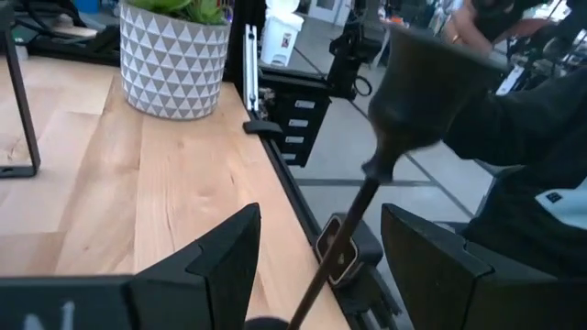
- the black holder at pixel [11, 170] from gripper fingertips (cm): 29.5
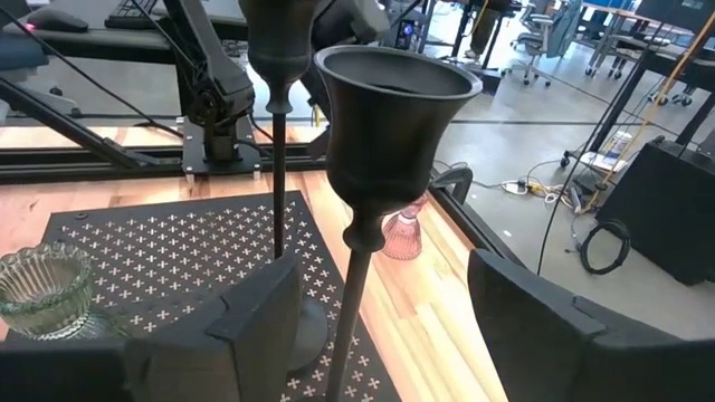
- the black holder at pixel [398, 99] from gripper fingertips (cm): 5.3
